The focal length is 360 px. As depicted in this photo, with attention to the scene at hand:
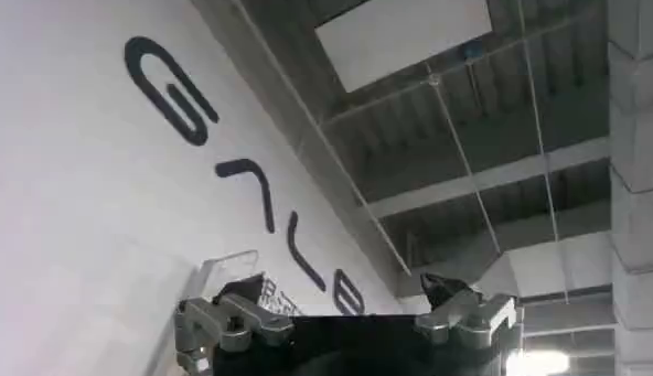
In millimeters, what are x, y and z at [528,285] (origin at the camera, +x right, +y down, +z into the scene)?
(1148, 551, 2061)

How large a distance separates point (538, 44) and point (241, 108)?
1.232 metres

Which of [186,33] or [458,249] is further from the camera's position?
[458,249]

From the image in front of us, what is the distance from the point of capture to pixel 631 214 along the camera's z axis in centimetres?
122.4

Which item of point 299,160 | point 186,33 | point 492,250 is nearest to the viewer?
point 186,33

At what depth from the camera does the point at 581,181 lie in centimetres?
180.3

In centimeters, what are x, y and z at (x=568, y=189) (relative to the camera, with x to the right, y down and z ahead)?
(122.4, 0.6, 184.3)

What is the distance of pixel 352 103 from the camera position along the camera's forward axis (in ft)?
5.508

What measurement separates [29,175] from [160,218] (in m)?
0.244

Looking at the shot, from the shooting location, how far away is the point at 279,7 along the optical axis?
4.739ft

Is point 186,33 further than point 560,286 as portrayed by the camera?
No

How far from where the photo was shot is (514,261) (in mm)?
1975

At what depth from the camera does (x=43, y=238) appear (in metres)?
0.530

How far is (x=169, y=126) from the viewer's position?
827mm

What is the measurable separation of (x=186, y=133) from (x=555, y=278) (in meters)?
2.055

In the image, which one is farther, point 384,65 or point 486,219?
point 486,219

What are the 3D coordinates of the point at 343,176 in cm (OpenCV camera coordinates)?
(7.9, -5.2, 169.7)

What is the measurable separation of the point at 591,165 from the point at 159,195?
191.2 centimetres

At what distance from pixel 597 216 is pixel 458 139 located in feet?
2.777

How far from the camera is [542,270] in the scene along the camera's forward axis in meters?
1.978

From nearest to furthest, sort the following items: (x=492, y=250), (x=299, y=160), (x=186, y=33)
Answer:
(x=186, y=33)
(x=299, y=160)
(x=492, y=250)

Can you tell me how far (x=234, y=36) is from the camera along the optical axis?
118.0 centimetres

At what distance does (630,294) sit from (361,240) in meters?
1.129
